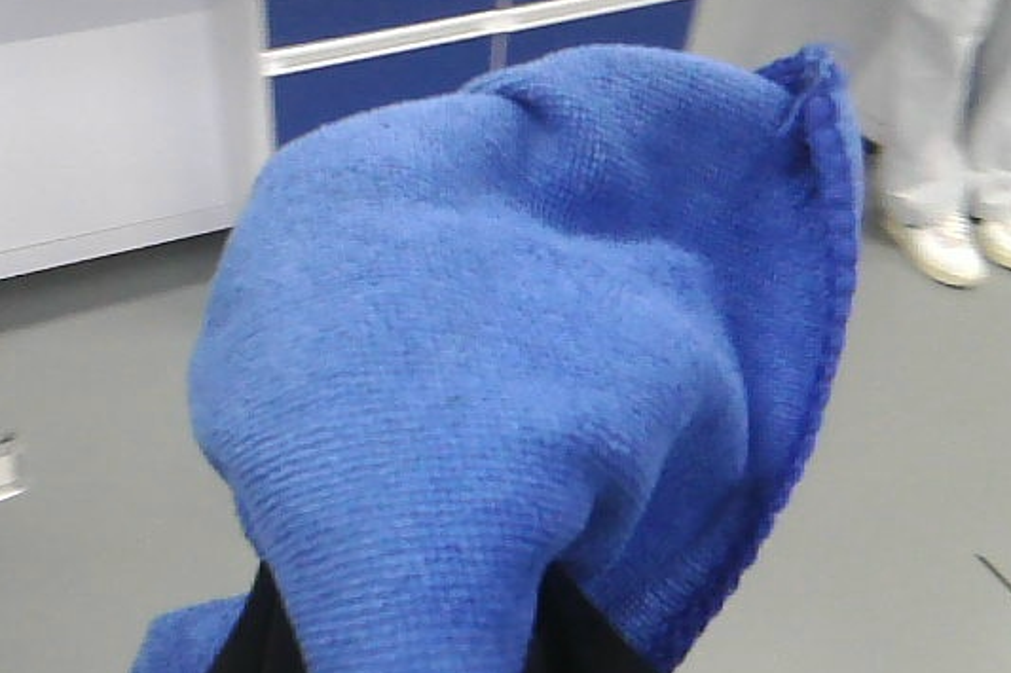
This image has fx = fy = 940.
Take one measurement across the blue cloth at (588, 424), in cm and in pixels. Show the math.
Actual span ≈ 8.8 cm
Opposite edges: (452, 96), (683, 653)
Span in pixels = sqrt((683 - 452)^2 + (653 - 96)^2) = 603 px
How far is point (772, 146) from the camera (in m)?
0.131
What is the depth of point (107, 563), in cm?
136.3
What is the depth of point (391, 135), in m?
0.113
